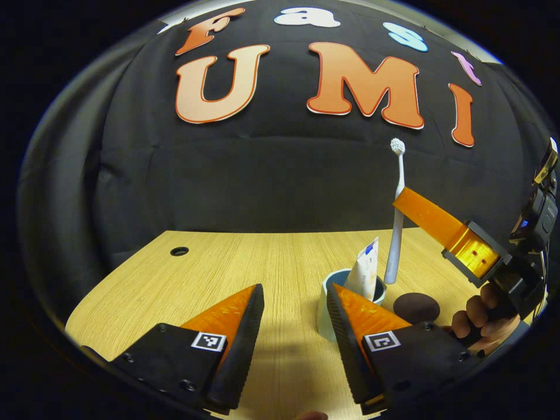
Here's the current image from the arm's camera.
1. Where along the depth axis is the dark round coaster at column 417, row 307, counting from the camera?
The depth is 0.214 metres.
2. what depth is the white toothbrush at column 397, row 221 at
Looks like 0.201 metres.
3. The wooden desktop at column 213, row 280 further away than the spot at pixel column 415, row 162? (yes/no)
No.
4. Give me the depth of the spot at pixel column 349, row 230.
It's 0.560 metres away.
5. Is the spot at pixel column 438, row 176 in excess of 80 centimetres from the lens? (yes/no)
No.
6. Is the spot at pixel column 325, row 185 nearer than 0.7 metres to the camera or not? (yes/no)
Yes.
